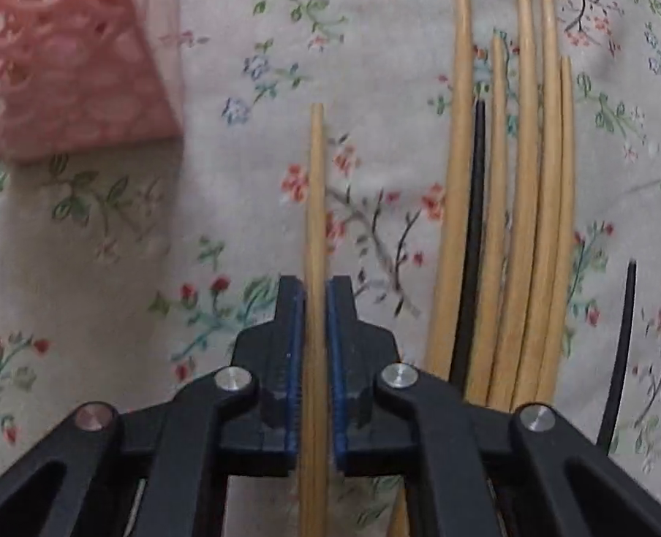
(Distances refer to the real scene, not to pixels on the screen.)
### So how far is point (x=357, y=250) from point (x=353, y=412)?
2.5 inches

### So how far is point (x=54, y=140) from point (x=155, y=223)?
1.6 inches

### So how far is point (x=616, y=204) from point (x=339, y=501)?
5.7 inches

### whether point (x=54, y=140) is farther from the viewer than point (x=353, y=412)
Yes

